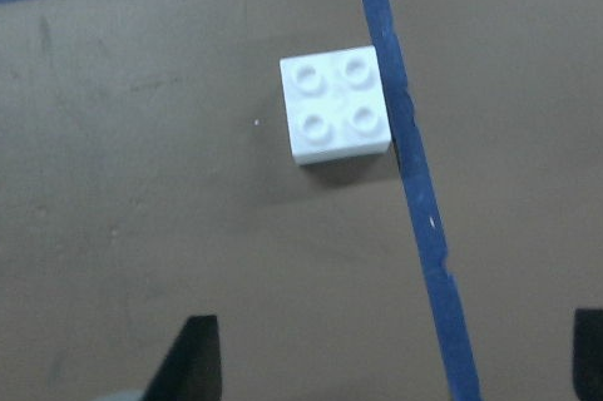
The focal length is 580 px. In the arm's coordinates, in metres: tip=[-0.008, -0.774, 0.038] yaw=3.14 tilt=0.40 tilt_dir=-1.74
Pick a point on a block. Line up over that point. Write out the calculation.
Block: at (337, 119)
Where the gripper would land: (380, 320)
Offset right in the image ≈ -0.013 m
Offset up in the image ≈ 0.062 m
Image right, in the arm's axes = (cos(yaw), sin(yaw)) = (cos(3.14), sin(3.14)) = (-1.000, 0.002)
Image up, in the arm's axes = (-sin(yaw), cos(yaw)) = (-0.002, -1.000)
Move = offset right * image right + offset up * image up = -0.013 * (-1.000, 0.002) + 0.062 * (-0.002, -1.000) = (0.013, -0.062) m
Goal = tip + move = (-0.008, -0.774) + (0.013, -0.062) = (0.005, -0.836) m
Distance to move = sqrt(0.013^2 + (-0.062)^2) = 0.063 m
Already lined up (within 0.02 m)? 0.063 >= 0.02, so no
